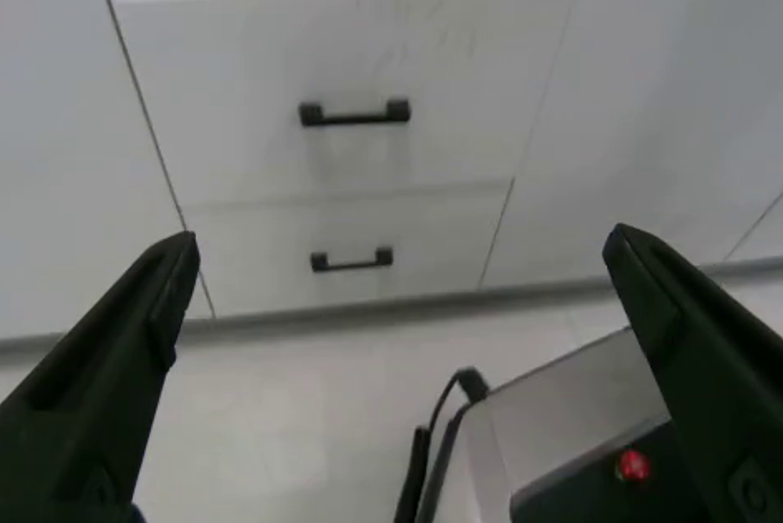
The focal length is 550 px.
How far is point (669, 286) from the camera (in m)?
0.103
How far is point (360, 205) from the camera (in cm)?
59.8
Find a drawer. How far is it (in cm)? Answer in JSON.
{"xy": [443, 45], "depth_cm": 47.1}
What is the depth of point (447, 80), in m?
0.498
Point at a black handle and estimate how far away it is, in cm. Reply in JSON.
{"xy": [395, 115], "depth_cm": 50.2}
